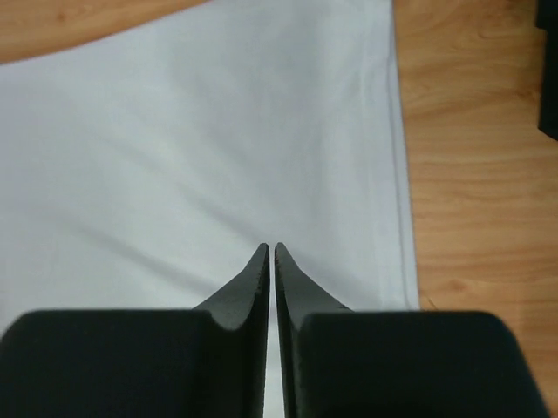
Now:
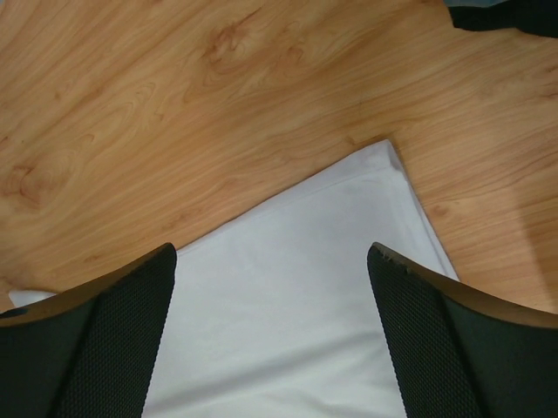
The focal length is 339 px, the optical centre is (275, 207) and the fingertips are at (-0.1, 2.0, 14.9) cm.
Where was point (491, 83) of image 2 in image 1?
[545, 189]
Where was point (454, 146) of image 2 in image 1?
[492, 233]
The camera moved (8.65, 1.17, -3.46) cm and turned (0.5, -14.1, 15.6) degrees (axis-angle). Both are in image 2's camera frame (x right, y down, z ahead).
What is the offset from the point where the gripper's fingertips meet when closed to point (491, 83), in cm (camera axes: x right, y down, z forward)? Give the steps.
Same point in image 1: (545, 189)
Lens distortion: small
Corrected for the turn = (545, 189) rotated by (-0.5, 14.1, -15.6) degrees = (696, 82)
Parallax in x = 696 - 491 = 205 px
Pixels from centre = 696 - 275 = 421 px
Depth = (focal length × move right - pixels from centre × move ahead) / parallax = (339 × 8.65 - 421 × (-3.46)) / 205 = (2932.35 - (-1456.66)) / 205 = 4389.01 / 205 = 21.4 cm
Right of the camera ≈ 13.9 cm
Down from the camera ≈ -8.0 cm
From the fingertips = (right, down, depth) - fingertips = (13.9, -8.0, 21.4) - (-0.1, 2.0, 14.9) = (14.0, -10.0, 6.5) cm
Would the fingertips close on that exact spot? no
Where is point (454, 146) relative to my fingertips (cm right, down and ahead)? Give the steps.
Same point in image 1: (492, 233)
Lens distortion: small
Corrected for the turn = (492, 233) rotated by (-0.5, 14.1, -15.6) degrees = (633, 156)
Parallax in x = 633 - 454 = 179 px
Pixels from centre = 633 - 275 = 358 px
Depth = (focal length × move right - pixels from centre × move ahead) / parallax = (339 × 8.65 - 358 × (-3.46)) / 179 = (2932.35 - (-1238.68)) / 179 = 4171.03 / 179 = 23.3 cm
Right of the camera ≈ 12.5 cm
Down from the camera ≈ -4.2 cm
From the fingertips = (right, down, depth) - fingertips = (12.5, -4.2, 23.3) - (-0.1, 2.0, 14.9) = (12.6, -6.2, 8.4) cm
Would the fingertips close on that exact spot? no
